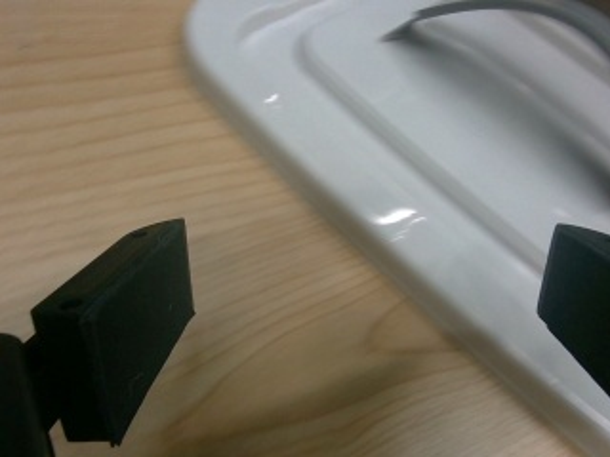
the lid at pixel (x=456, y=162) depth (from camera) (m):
0.15
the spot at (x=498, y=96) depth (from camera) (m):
0.18
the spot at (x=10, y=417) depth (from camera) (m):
0.05
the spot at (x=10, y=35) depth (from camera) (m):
0.15
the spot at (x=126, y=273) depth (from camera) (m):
0.07
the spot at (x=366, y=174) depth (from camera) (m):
0.14
